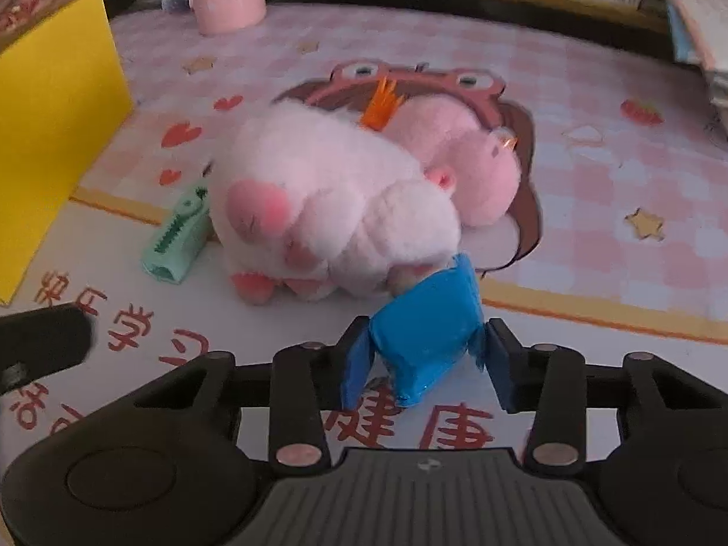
If I tell you to grab whichever is farther left in the image, which do you take, the plush toy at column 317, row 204 or the small blue block at column 427, row 328?

The plush toy

If this shot were displayed mirrored, like a selfie preview, is the small blue block at column 427, row 328 on the right or left of the plush toy?

Left

If the image is read out row by row starting from the top, is the plush toy reached before the pink plush paw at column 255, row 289?

Yes

